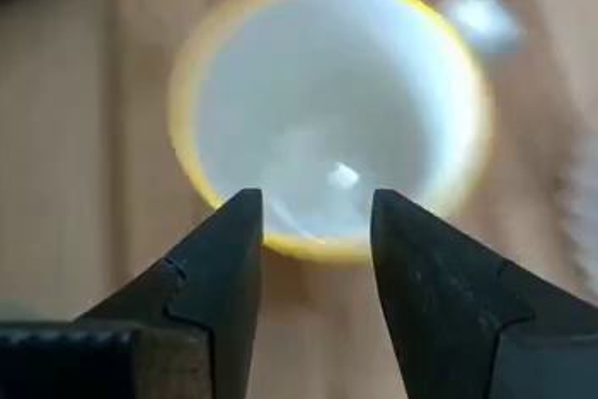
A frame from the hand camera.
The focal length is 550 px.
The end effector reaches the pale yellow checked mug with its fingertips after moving 0.8 cm to the right, 0.0 cm up and 8.5 cm forward.
